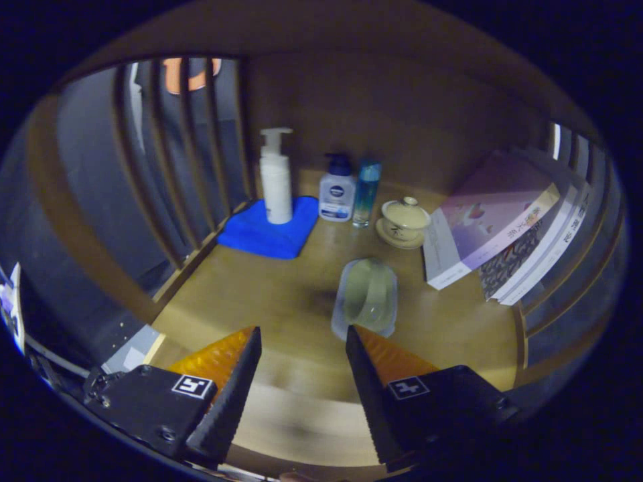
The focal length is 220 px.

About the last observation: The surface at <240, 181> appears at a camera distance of 14.4 in.
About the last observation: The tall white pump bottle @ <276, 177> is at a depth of 12.0 in.
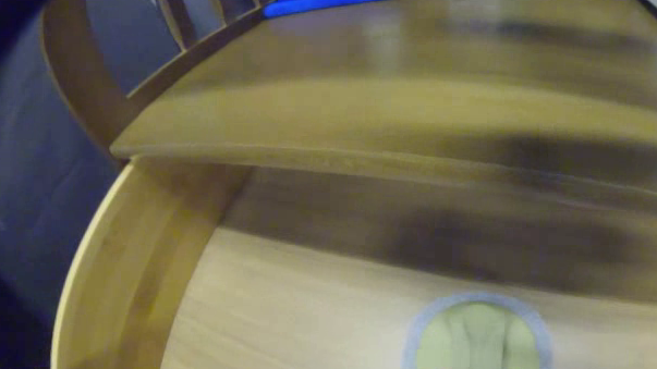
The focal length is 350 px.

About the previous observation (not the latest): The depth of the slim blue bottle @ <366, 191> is 13.0 in.
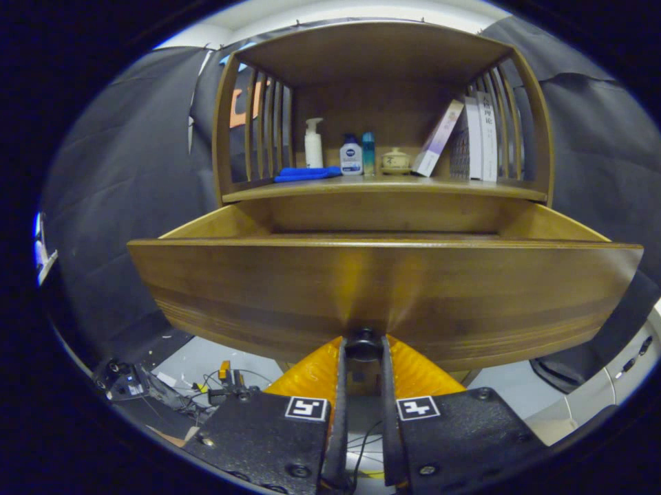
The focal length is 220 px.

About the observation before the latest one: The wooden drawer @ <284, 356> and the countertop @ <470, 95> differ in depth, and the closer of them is the countertop.
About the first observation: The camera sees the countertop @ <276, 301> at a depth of 10.0 in.
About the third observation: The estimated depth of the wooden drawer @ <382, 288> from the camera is 4.8 in.
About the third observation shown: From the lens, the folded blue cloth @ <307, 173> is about 19.6 in away.
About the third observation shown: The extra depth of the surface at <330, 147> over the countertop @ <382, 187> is 12.4 in.
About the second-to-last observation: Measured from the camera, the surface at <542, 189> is 3.3 in away.
